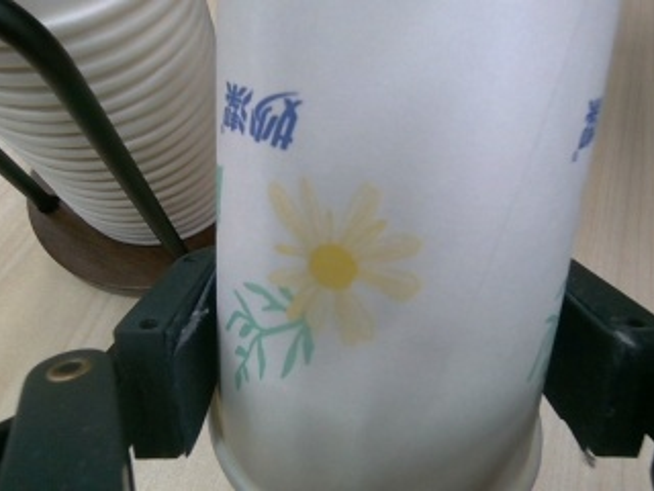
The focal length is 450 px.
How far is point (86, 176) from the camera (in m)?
0.133
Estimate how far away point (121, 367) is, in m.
0.062
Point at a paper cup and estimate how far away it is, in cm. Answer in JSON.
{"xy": [409, 109], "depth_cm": 4.4}
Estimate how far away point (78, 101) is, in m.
0.089
